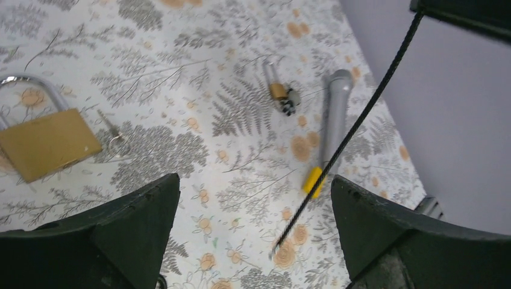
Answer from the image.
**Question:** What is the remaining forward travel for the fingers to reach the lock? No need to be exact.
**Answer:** 7 cm

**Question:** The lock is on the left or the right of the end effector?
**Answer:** left

